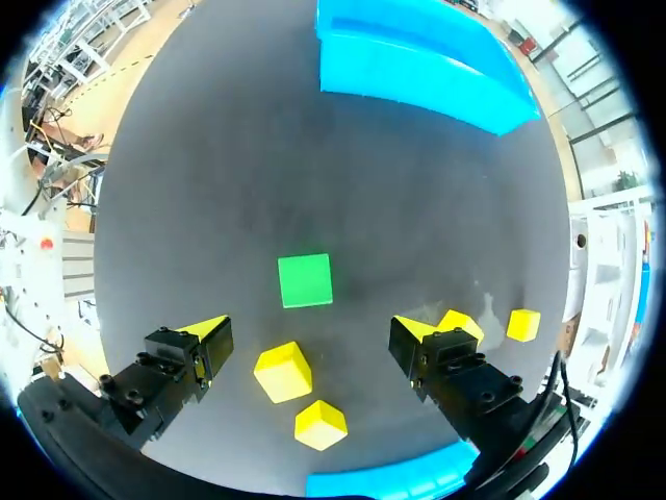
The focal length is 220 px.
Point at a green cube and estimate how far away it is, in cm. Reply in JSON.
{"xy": [306, 286], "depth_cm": 12.4}
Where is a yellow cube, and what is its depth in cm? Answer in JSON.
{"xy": [319, 429], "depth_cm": 11.8}
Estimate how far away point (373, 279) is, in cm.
15.5
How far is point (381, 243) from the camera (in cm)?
15.6
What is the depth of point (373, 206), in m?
0.158
